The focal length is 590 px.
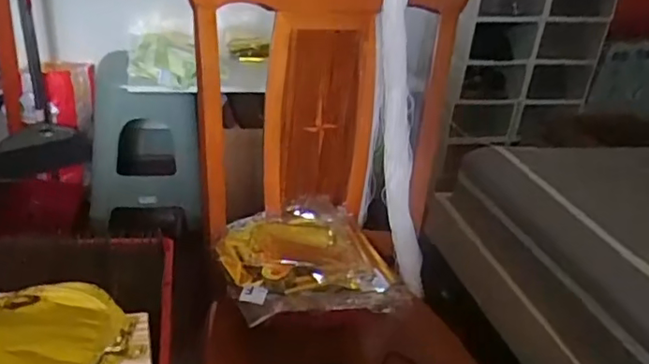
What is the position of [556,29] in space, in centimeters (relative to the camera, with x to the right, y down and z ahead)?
(90.2, -60.5, 249.9)

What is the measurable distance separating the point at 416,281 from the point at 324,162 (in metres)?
0.284

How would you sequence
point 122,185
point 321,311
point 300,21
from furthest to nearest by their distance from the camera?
point 122,185 > point 300,21 > point 321,311

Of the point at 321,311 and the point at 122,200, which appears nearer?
the point at 321,311

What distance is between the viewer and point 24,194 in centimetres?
195.2

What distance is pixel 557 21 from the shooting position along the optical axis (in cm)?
252.2

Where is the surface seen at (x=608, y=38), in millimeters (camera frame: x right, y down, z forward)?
(1171, -603, 2688)

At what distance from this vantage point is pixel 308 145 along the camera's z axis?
3.592 feet

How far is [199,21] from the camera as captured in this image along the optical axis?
900 millimetres

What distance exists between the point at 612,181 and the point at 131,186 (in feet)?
4.762

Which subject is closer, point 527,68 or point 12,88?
point 12,88

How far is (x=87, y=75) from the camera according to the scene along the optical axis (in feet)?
6.411

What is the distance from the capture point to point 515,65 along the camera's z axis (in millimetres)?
2525

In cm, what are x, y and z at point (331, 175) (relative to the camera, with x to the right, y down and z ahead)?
(1.1, -1.3, 117.0)

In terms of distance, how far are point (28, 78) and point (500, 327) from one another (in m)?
1.643

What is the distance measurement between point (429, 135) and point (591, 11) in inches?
73.04

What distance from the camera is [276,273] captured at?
91.3 cm

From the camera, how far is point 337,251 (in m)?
0.994

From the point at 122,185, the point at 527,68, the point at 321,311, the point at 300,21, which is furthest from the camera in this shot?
the point at 527,68

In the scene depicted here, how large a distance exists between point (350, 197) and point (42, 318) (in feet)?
2.732

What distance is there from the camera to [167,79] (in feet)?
5.435

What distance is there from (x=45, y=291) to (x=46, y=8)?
1.908 m

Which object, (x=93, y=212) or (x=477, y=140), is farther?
(x=477, y=140)
